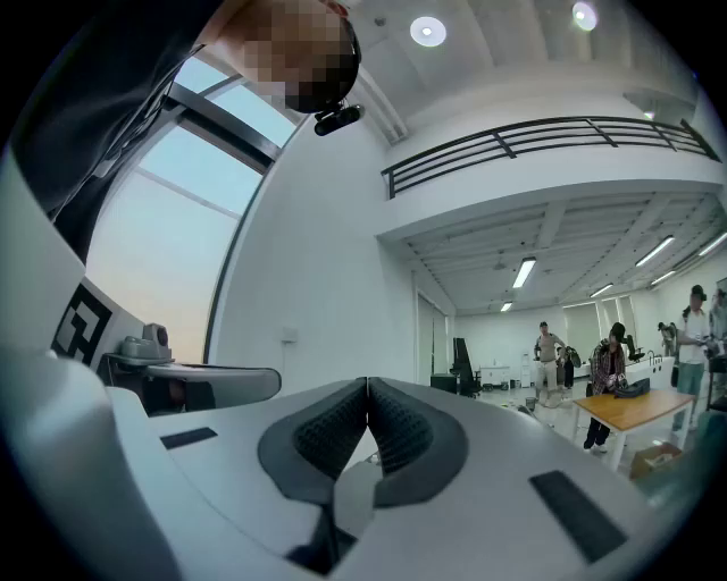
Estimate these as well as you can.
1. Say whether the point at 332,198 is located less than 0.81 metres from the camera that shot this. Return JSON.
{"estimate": false}
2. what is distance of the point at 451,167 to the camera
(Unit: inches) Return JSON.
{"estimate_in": 65.9}
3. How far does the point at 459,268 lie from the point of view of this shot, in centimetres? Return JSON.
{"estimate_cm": 293.5}
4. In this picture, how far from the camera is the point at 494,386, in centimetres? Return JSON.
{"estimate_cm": 427.5}
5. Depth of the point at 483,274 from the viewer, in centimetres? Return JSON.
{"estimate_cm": 303.5}
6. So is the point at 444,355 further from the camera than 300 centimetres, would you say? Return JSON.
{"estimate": true}
